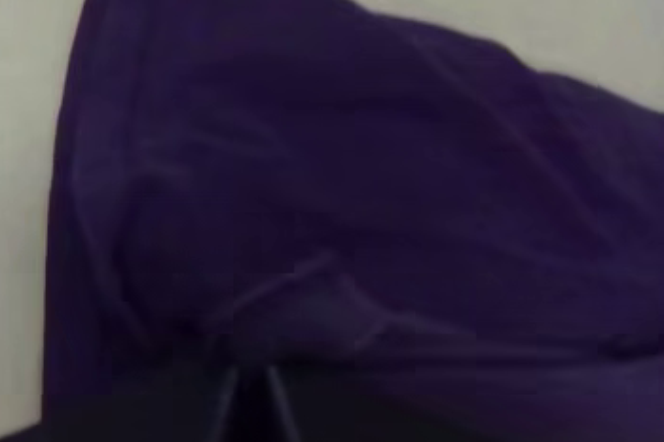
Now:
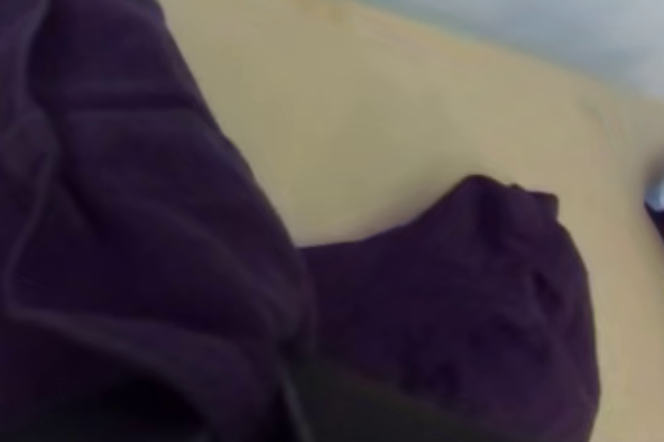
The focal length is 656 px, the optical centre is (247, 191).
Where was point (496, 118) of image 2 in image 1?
[633, 6]
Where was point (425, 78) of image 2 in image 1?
out of view
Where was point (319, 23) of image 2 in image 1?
out of view
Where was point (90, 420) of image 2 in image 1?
on the gripper
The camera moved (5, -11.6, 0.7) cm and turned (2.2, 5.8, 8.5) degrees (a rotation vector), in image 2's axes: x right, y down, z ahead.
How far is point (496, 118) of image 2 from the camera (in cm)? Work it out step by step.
Same point in image 1: (633, 6)
Lens distortion: too large to triangulate
Estimated depth ≈ 47.2 cm
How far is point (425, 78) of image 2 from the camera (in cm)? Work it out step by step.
Same point in image 1: out of view, so can't triangulate
Estimated depth ≈ 44.6 cm
